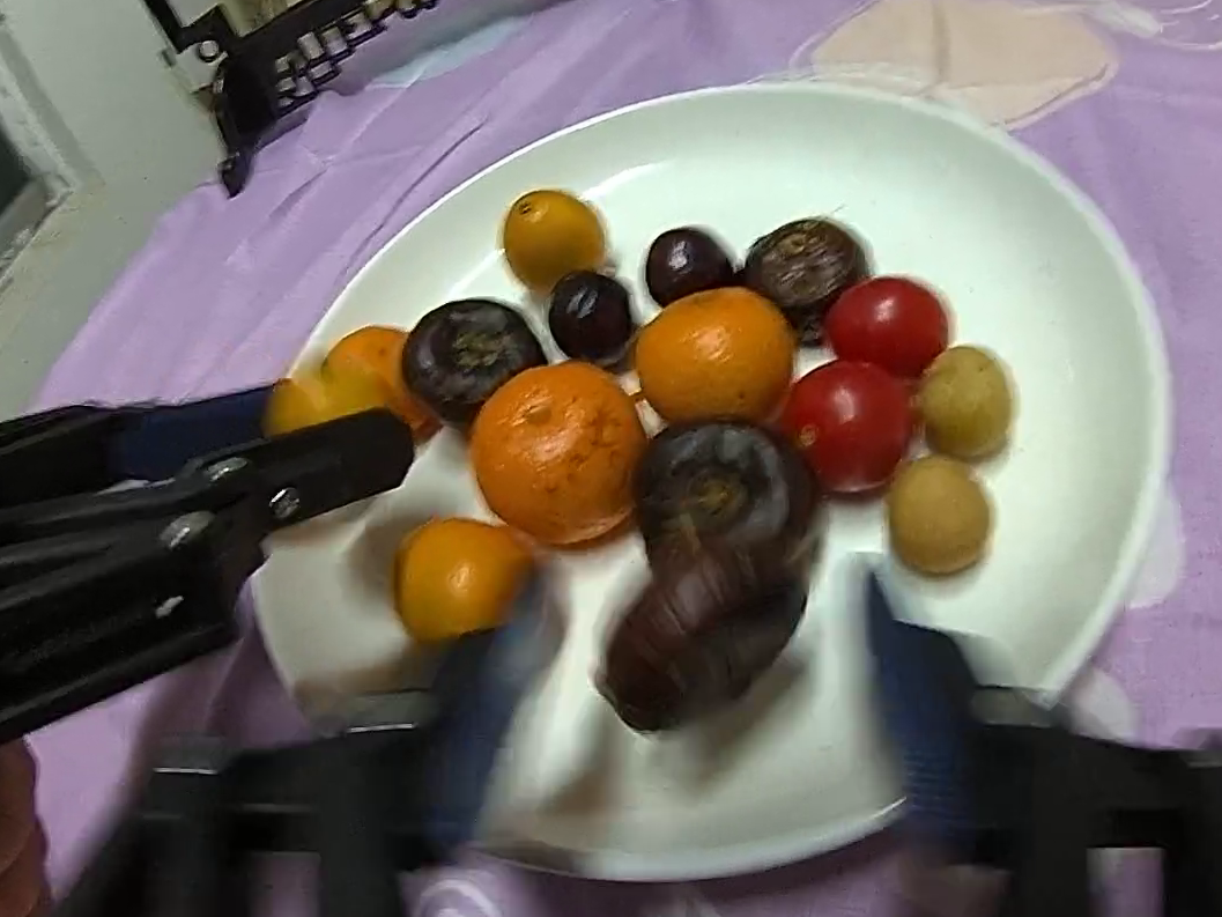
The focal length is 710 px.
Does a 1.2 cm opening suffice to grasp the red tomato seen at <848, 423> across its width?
No
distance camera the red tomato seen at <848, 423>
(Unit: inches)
6.1
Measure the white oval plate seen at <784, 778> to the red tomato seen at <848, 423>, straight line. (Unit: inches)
3.0
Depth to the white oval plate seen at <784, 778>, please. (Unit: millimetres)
124
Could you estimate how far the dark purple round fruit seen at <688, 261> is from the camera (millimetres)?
202
